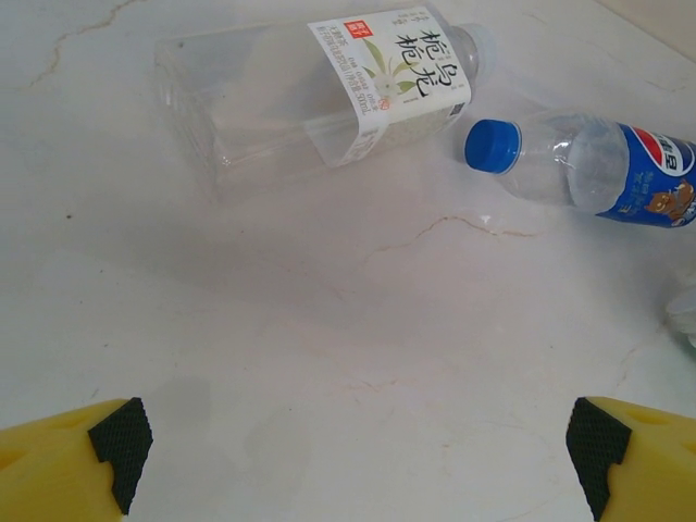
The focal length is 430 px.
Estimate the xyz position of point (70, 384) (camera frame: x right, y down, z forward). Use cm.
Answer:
(-11.0, 4.9, 16.8)

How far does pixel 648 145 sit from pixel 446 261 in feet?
0.500

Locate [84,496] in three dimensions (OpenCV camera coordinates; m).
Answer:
(-0.047, 0.042, 0.075)

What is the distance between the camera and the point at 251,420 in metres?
0.188

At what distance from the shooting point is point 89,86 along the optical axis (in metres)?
0.206

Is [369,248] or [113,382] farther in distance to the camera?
[369,248]

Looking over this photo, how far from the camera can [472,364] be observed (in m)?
0.237

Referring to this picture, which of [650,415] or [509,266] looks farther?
[509,266]

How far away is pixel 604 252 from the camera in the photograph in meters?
0.303

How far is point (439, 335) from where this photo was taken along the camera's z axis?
0.235m

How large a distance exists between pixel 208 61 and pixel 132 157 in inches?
2.39

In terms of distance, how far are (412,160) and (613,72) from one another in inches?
9.91

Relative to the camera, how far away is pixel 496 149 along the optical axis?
24.1 cm

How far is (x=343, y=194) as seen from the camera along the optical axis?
24.0 centimetres

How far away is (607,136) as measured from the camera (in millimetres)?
255

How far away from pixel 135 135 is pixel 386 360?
0.549ft

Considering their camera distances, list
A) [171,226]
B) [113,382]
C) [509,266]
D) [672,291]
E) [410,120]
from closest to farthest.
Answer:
[113,382] < [171,226] < [410,120] < [509,266] < [672,291]
